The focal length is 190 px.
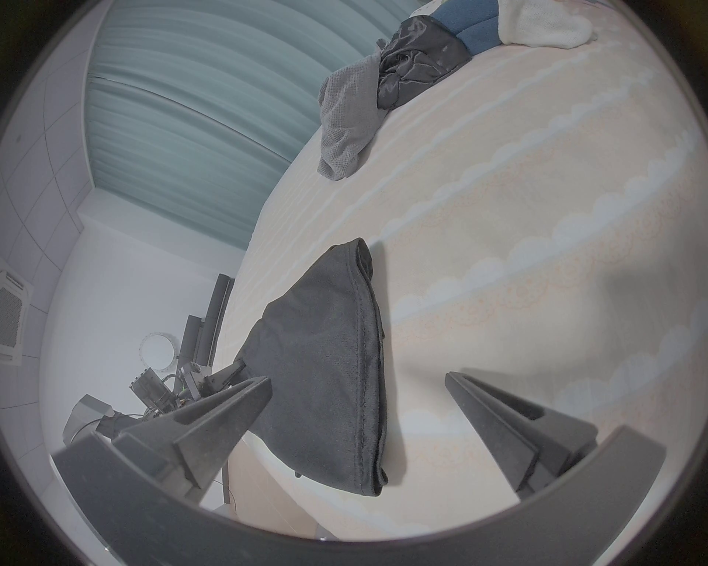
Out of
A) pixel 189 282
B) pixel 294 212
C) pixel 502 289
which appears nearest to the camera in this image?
pixel 502 289

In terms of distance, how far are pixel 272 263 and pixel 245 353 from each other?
0.802 ft

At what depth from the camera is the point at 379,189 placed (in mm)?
207

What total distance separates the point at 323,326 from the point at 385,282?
72 millimetres

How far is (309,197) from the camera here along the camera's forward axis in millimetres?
417

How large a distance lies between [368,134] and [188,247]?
2.787 meters

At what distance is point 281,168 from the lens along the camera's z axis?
1.446 metres

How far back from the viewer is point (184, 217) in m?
1.837

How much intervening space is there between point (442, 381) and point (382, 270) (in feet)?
0.318

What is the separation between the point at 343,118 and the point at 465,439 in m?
0.380

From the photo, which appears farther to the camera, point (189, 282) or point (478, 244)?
point (189, 282)

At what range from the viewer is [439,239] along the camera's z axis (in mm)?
128

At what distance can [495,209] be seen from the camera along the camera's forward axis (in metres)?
0.100

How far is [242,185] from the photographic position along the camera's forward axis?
1571 mm

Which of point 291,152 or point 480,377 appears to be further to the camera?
point 291,152

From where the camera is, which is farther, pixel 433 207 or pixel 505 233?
pixel 433 207

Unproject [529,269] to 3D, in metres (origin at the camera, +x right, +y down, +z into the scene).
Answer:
(0.092, -0.007, 0.078)

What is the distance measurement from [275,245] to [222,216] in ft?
6.713

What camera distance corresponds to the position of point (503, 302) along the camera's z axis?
85 mm

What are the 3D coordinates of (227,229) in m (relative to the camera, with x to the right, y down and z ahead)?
(-1.609, -0.683, 2.120)

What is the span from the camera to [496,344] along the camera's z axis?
0.081 m

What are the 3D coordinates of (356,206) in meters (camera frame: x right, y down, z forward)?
(0.004, -0.098, 0.233)

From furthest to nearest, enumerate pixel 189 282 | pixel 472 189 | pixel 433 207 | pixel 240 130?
pixel 189 282, pixel 240 130, pixel 433 207, pixel 472 189
